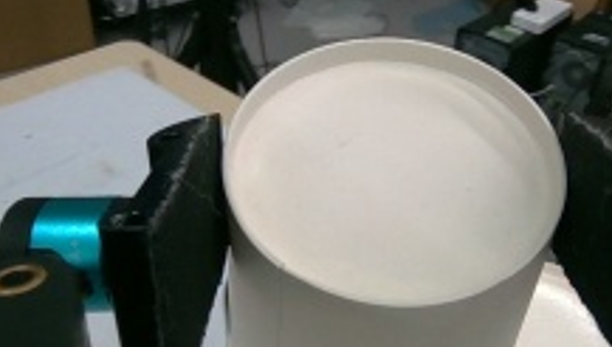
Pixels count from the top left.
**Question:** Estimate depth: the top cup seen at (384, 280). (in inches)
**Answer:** about 3.3in

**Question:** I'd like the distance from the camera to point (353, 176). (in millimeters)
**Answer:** about 97mm

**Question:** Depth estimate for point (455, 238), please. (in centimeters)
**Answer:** about 8.9cm

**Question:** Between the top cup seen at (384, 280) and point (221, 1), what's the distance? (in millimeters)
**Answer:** about 1525mm

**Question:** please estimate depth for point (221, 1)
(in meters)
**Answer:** about 1.530m

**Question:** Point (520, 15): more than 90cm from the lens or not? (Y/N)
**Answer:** Y

